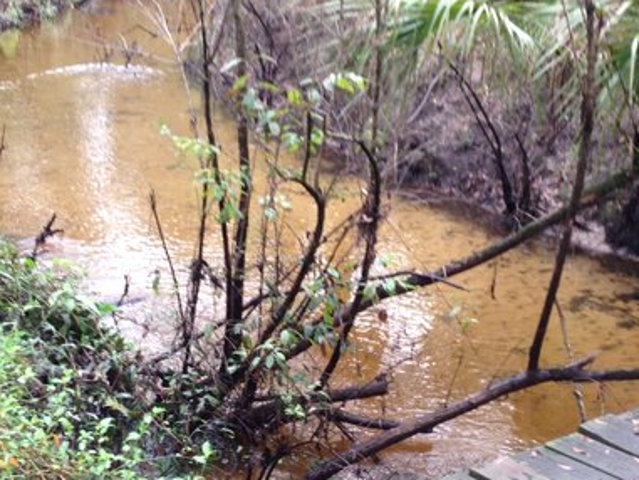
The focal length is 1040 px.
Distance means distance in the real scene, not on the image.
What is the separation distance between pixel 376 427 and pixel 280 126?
1557 millimetres

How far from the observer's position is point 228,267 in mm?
4919

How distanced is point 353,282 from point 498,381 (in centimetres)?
109

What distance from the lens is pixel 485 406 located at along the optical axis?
5.77 metres

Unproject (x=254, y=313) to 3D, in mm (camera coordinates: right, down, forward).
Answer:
(-374, 418, 5945)

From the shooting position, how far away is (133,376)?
482cm

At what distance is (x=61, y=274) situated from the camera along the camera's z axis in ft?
21.7

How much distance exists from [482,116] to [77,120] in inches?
206

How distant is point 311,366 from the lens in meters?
5.87

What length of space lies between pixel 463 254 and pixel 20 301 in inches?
160

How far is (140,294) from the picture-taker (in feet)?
21.9

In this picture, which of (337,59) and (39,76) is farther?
(39,76)

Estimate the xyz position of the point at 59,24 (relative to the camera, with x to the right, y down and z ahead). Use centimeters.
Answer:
(-337, -278, 1356)

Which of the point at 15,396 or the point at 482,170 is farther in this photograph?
the point at 482,170

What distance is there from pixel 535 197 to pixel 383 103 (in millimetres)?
3031

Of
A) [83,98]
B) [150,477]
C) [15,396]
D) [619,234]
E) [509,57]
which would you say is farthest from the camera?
[83,98]

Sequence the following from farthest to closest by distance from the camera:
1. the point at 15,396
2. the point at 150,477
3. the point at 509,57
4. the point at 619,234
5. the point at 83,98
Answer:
the point at 83,98 > the point at 619,234 > the point at 509,57 > the point at 150,477 > the point at 15,396

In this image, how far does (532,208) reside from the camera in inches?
327

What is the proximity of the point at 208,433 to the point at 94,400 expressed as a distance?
59 cm

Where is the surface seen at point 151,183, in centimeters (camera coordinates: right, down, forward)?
(-147, -49, 915)

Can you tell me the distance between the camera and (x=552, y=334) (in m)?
6.79

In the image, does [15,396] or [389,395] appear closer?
[15,396]

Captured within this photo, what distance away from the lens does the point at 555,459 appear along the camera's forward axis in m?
3.51
